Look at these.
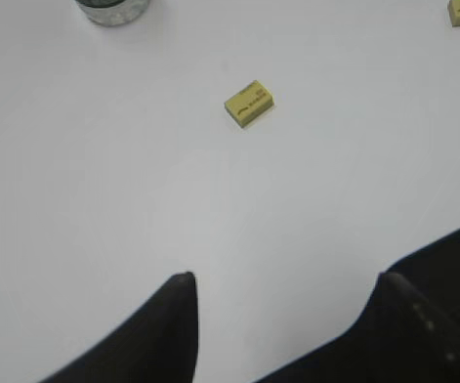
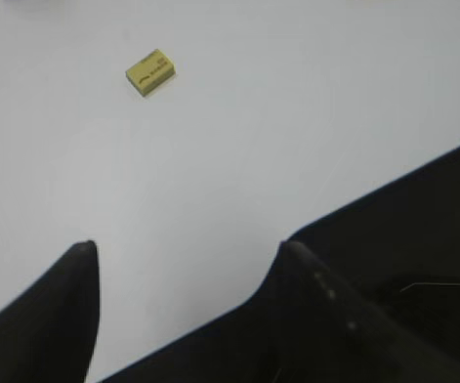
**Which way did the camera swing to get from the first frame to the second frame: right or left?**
Right.

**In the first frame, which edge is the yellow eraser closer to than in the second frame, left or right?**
Right.

